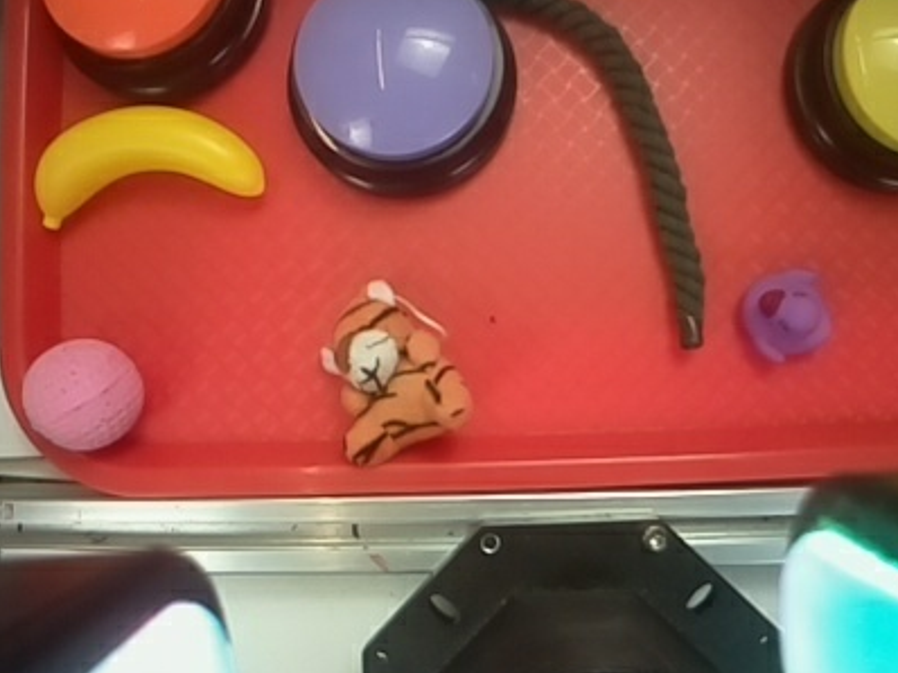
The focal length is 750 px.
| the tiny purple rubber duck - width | 1.3 inches |
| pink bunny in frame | nope |
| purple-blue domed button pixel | (402, 66) |
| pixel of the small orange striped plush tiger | (393, 378) |
